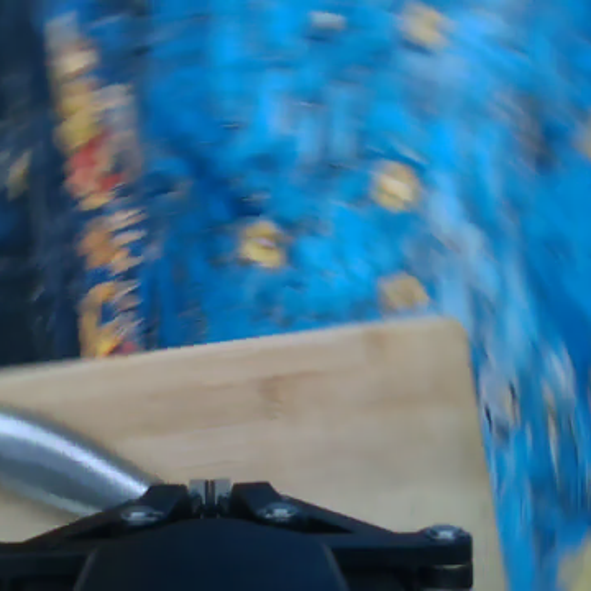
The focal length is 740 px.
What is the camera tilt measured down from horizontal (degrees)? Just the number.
84
